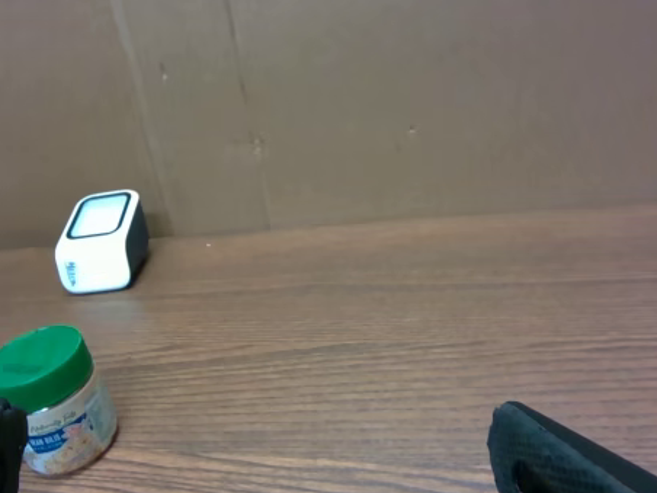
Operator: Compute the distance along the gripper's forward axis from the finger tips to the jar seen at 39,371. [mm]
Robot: around 167mm
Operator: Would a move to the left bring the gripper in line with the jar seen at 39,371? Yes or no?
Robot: yes
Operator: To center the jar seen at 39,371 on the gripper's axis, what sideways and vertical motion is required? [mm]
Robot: 145mm left, then 123mm down
